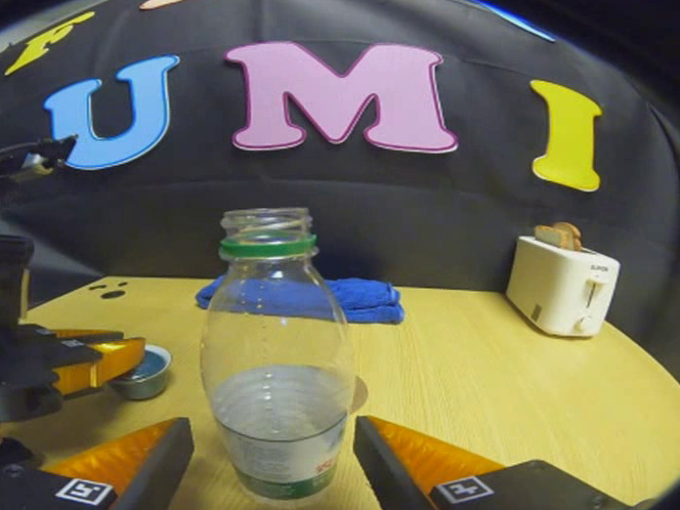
Let me know whether the spot at pixel (x=418, y=160) is farther from the camera than 24 cm. Answer yes or no. -> Yes.
So how far away from us is the spot at pixel (x=293, y=214) in this picture? -> Around 11.0 cm.
Quick one: depth of the spot at pixel (x=303, y=458)? -> Around 12.0 cm.
